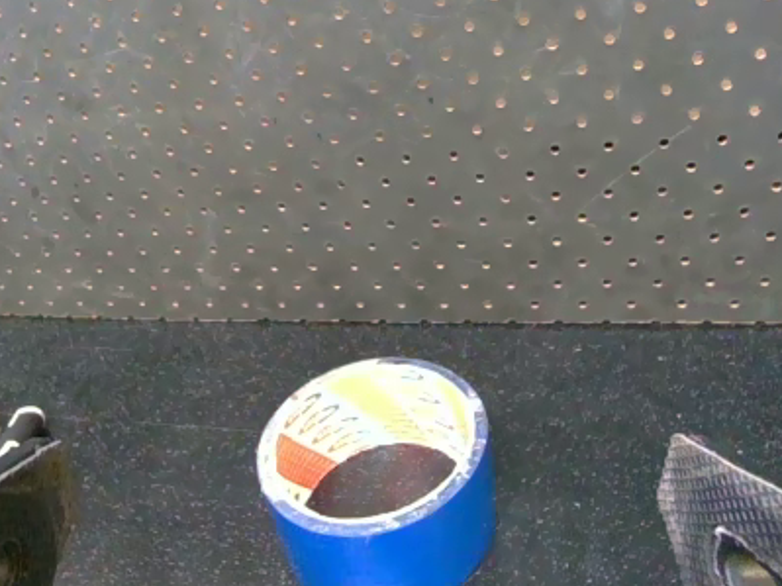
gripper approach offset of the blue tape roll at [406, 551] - 7.2 centimetres
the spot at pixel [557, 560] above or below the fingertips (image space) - below
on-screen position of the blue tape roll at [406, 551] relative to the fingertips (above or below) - below
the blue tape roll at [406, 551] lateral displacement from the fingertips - right: 1.2 centimetres
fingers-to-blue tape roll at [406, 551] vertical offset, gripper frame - down: 12.2 centimetres
